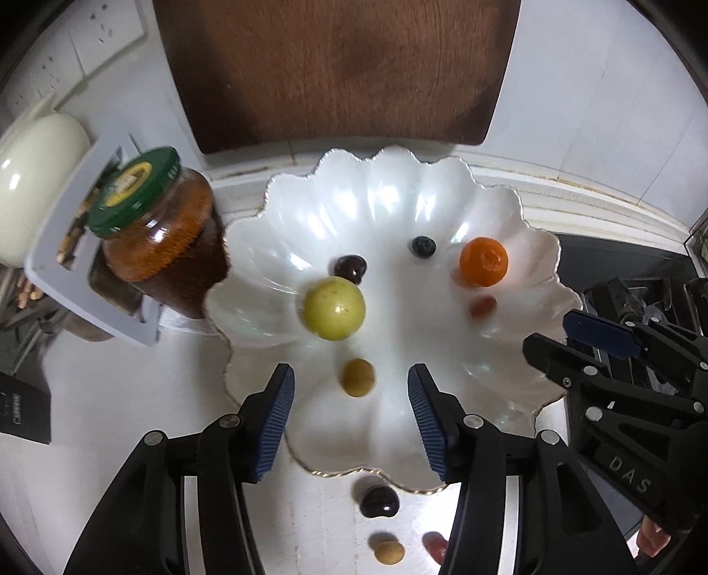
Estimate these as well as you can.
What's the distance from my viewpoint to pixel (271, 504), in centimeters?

16.5 centimeters

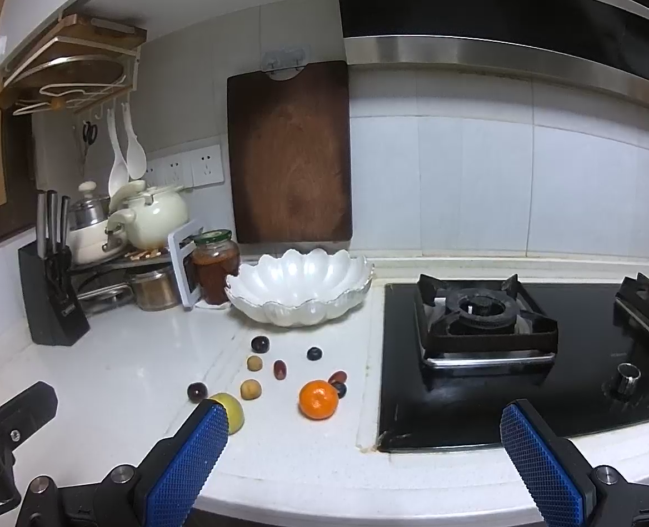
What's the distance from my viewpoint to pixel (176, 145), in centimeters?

75.6 centimeters

